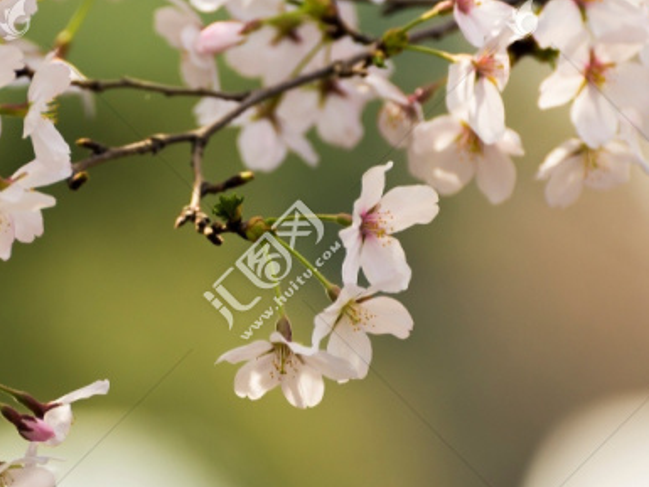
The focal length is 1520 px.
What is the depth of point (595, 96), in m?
0.397
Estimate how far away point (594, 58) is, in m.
0.392
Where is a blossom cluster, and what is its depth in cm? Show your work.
Location: (348, 300)
Edges: (258, 398), (425, 186)
Span in pixels = sqrt((425 - 258)^2 + (398 - 186)^2) = 270 px
Actual span: about 6.8 cm
Distance = focal length * actual span / span in pixels = 1520 * 6.8 / 270 = 38.3 cm
